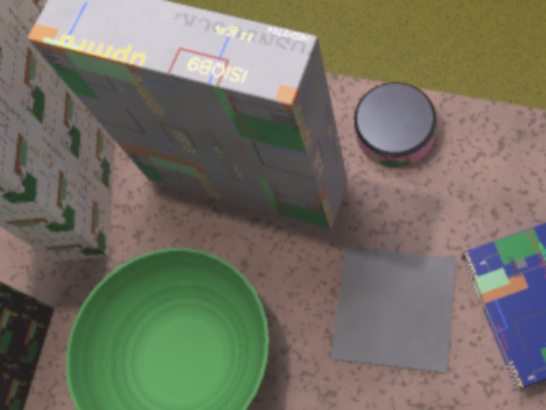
[INFO] the can at 395,123 depth (from camera): 77.8 cm.
[INFO] spatial distance the can at 395,123 to the point at 269,405: 29.8 cm.
[INFO] the box at 202,97 distance from viewpoint: 56.4 cm.
